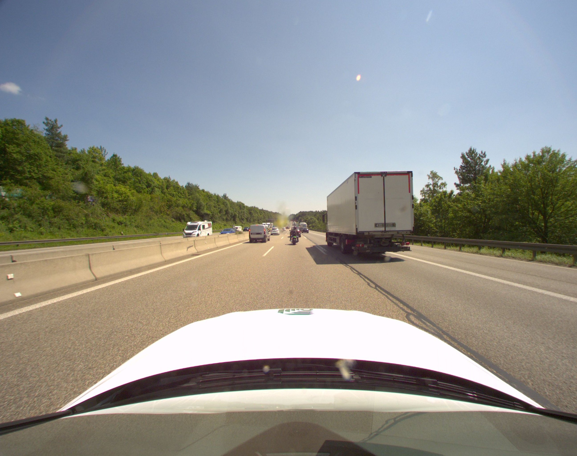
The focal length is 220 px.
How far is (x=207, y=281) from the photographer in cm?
638

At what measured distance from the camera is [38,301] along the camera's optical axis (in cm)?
480

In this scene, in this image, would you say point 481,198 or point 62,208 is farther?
point 62,208

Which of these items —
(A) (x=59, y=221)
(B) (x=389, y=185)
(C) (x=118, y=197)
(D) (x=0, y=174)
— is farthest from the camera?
(C) (x=118, y=197)

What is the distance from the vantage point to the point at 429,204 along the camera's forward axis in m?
31.3

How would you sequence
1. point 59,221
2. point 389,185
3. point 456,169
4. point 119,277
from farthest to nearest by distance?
1. point 59,221
2. point 456,169
3. point 389,185
4. point 119,277

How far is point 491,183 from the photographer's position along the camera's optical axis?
15865mm

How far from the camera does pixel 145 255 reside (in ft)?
29.4

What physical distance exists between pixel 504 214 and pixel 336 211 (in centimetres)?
1290

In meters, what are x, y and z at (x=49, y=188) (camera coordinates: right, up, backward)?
(-35.83, 5.60, -31.79)

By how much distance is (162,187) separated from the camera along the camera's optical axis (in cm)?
6940

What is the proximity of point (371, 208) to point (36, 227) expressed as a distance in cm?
3816

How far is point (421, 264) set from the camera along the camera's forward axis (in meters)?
8.59

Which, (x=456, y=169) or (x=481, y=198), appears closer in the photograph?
(x=481, y=198)

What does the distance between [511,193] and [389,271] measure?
52.2 ft

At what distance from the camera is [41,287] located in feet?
17.0

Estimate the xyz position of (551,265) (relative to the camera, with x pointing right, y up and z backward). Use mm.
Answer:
(9332, -1376, -7786)

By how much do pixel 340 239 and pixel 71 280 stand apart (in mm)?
11720

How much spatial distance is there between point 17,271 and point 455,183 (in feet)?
104

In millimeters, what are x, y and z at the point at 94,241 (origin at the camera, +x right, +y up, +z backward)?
(-25293, -1866, -27589)

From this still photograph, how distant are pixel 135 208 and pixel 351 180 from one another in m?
53.1

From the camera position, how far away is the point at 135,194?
165 feet
